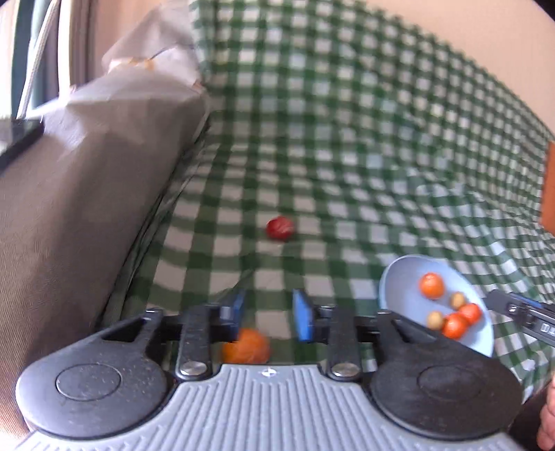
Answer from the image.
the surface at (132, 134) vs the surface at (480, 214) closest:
The surface at (132, 134)
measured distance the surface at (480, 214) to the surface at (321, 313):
654 millimeters
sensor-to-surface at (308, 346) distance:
237 millimeters
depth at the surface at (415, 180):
542 millimeters
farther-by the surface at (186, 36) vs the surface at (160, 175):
146 millimeters
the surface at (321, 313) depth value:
105 millimeters
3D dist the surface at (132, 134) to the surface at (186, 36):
424 millimeters
